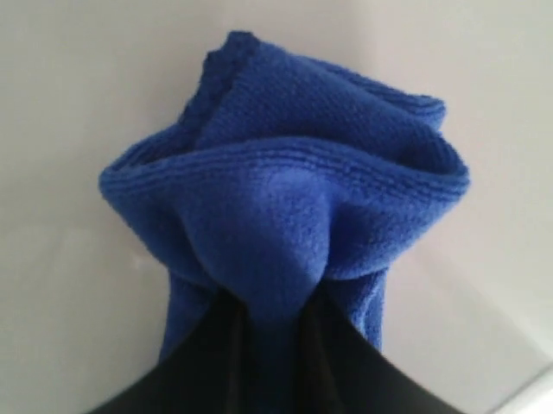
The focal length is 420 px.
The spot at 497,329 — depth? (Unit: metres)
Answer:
about 0.166 metres
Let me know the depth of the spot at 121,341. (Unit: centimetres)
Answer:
about 13.1 centimetres
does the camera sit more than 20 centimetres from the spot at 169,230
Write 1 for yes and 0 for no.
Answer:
0
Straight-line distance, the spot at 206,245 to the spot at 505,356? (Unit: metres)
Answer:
about 0.145 metres
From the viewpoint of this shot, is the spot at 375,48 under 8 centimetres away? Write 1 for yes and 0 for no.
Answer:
0
